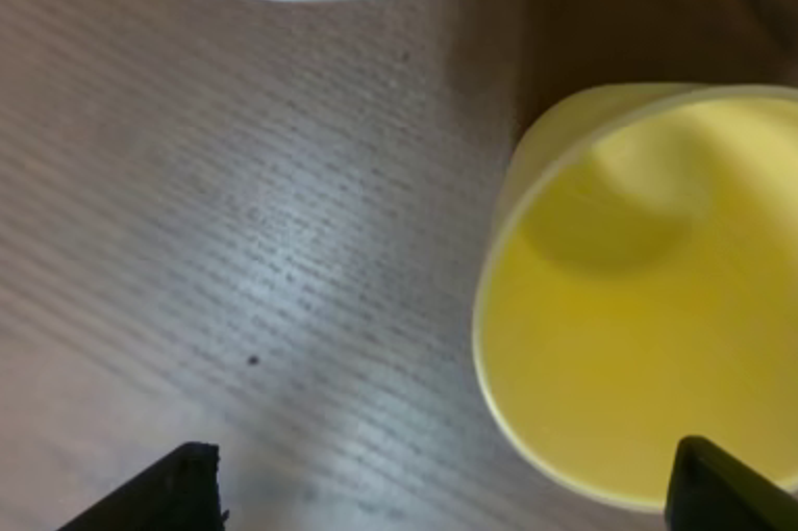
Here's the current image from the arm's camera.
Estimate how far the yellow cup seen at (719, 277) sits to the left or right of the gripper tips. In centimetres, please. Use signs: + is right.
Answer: 7.1
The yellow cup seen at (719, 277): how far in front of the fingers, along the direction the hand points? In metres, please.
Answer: 0.072
